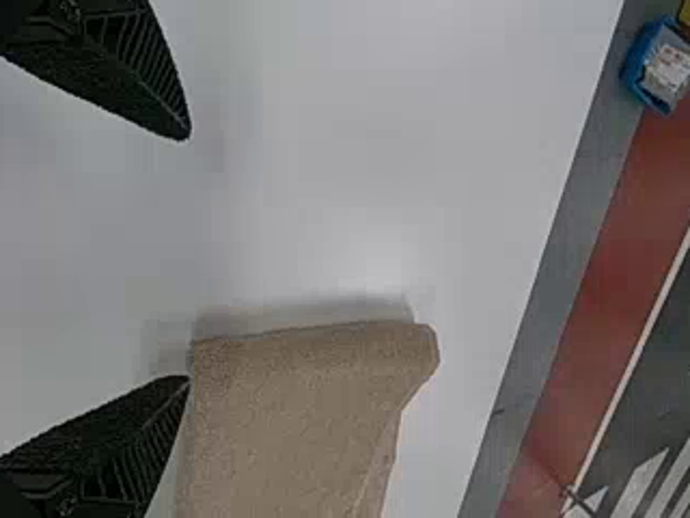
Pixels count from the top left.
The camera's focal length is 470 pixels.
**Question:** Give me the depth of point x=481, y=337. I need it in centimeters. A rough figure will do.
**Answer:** ~43 cm

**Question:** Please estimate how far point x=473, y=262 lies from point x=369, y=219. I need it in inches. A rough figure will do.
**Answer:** ~4 in

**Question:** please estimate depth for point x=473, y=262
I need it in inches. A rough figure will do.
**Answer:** ~15 in

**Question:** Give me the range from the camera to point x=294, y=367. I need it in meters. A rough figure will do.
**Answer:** ~0.30 m

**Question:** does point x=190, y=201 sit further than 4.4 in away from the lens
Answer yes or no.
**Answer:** yes

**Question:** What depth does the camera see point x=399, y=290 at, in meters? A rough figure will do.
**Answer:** ~0.36 m

